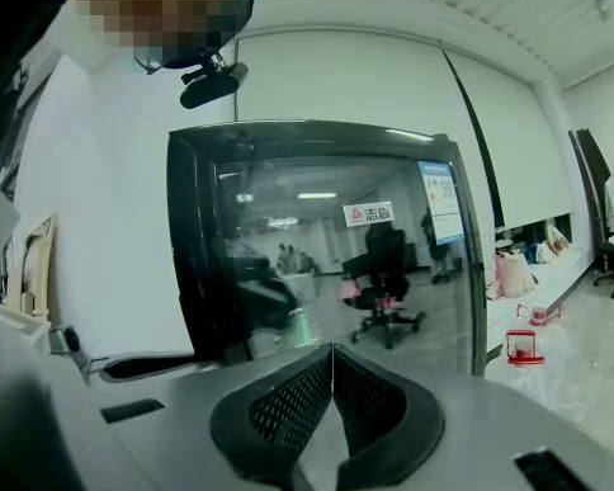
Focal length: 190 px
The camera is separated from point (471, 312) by 23.6 centimetres.
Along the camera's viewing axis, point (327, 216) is 21.9 centimetres out.
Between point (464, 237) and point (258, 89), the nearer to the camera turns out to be point (464, 237).
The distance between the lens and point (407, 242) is 23.3 centimetres.
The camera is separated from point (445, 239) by 23.7 centimetres.
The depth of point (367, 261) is 22.5 centimetres.
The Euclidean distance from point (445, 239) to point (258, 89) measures 138.0 centimetres.
